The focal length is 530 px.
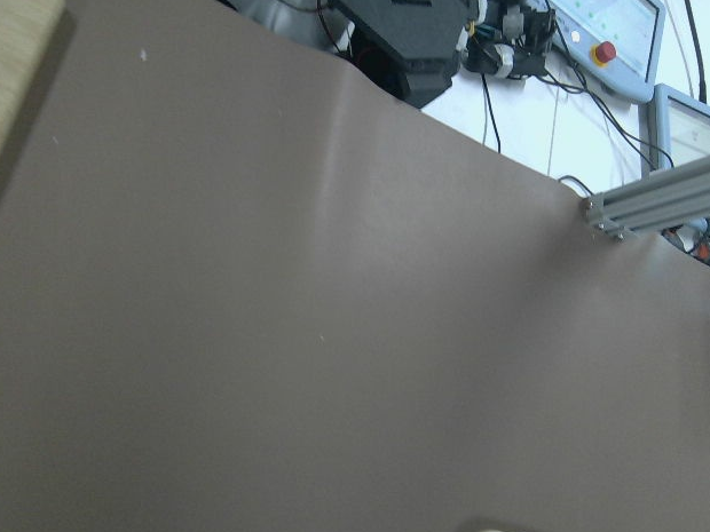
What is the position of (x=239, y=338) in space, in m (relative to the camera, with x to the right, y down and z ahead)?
(-0.088, 0.055, 0.405)

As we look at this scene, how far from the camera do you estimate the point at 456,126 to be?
2.247 feet

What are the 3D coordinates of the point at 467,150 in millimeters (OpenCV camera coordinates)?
(115, -118, 543)

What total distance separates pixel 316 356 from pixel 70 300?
18.4cm

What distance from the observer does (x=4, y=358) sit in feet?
1.099

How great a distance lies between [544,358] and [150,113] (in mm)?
429

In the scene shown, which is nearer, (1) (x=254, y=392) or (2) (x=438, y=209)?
(1) (x=254, y=392)

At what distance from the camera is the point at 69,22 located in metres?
0.389

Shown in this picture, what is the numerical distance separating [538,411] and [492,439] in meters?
0.064

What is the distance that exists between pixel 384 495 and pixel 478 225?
0.267 meters

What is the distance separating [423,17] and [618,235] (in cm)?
32.3

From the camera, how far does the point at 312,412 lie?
420mm

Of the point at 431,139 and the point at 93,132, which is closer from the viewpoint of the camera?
the point at 93,132

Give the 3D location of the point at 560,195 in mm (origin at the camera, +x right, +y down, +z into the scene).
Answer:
(228, -79, 592)

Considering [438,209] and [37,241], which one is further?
[438,209]

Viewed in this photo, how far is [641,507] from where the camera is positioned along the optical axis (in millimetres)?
565

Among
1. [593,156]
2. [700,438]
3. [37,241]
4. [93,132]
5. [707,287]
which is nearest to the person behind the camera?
[37,241]

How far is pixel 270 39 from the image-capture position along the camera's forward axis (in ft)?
1.517

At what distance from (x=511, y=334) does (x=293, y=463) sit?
0.815 feet

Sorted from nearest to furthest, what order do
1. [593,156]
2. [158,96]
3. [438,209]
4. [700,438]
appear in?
[158,96]
[438,209]
[700,438]
[593,156]

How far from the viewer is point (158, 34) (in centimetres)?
41.8

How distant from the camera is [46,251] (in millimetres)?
356

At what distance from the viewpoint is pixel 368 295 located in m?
0.461
